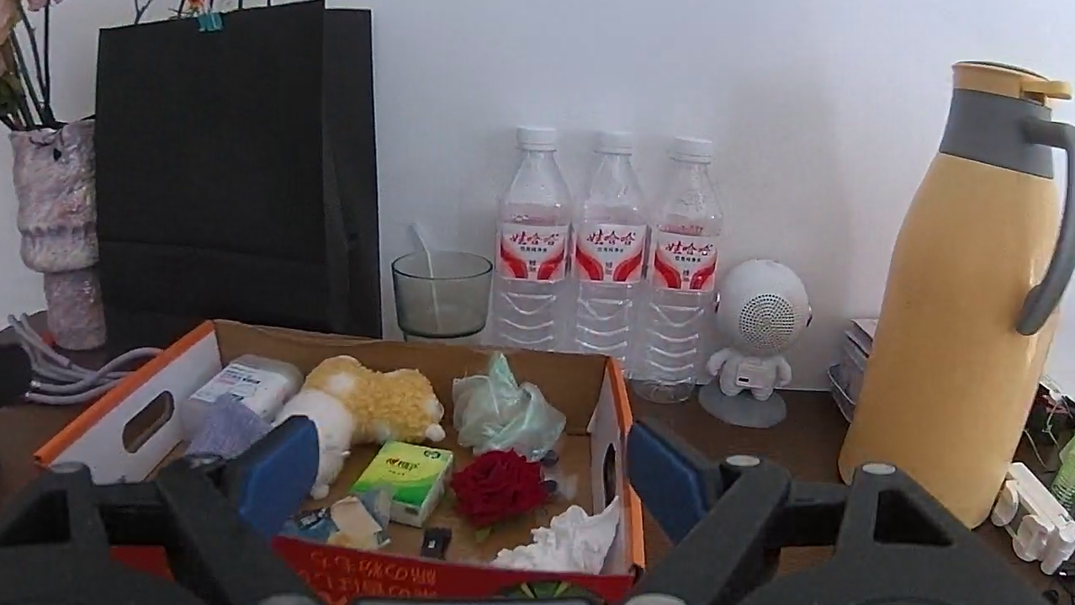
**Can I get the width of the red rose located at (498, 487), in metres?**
0.056 metres

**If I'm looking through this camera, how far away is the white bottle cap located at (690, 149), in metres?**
0.470 metres

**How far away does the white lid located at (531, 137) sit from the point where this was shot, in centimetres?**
48.9 centimetres

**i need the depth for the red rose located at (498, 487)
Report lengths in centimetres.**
36.2 centimetres

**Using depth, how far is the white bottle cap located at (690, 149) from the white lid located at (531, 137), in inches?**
5.0 inches

